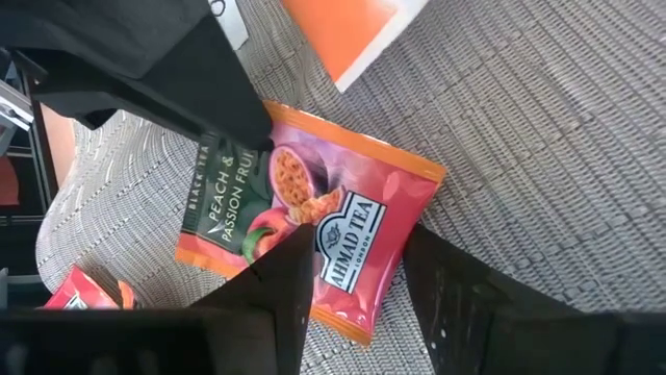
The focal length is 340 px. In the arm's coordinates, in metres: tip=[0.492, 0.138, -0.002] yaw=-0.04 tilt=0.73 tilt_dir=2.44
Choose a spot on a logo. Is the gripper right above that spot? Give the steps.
Logo: pixel (348, 245)
Going straight down, the gripper lands at: (364, 246)
Error right in the image: about -0.001 m
Error up in the image: about 0.001 m
Image right, in the arm's axes = (cos(yaw), sin(yaw)) = (cos(-0.04), sin(-0.04)) = (0.999, -0.040)
Image up, in the arm's axes = (-sin(yaw), cos(yaw)) = (0.040, 0.999)
Move = error right * image right + error up * image up = -0.001 * (0.999, -0.040) + 0.001 * (0.040, 0.999) = (-0.001, 0.001) m
Goal = tip + move = (0.492, 0.138) + (-0.001, 0.001) = (0.491, 0.139) m
Distance to move = sqrt((-0.001)^2 + 0.001^2) = 0.001 m
Lined up (within 0.02 m)? 0.001 < 0.02, so yes
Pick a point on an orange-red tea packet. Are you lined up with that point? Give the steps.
Orange-red tea packet: pixel (359, 188)
Going straight down, the gripper lands at: (364, 246)
Error right in the image: about 0.003 m
Error up in the image: about 0.018 m
Image right, in the arm's axes = (cos(yaw), sin(yaw)) = (cos(-0.04), sin(-0.04)) = (0.999, -0.040)
Image up, in the arm's axes = (-sin(yaw), cos(yaw)) = (0.040, 0.999)
Move = error right * image right + error up * image up = 0.003 * (0.999, -0.040) + 0.018 * (0.040, 0.999) = (0.004, 0.018) m
Goal = tip + move = (0.492, 0.138) + (0.004, 0.018) = (0.496, 0.156) m
Distance to move = sqrt(0.004^2 + 0.018^2) = 0.018 m
Lined up (within 0.02 m)? 0.018 < 0.02, so yes
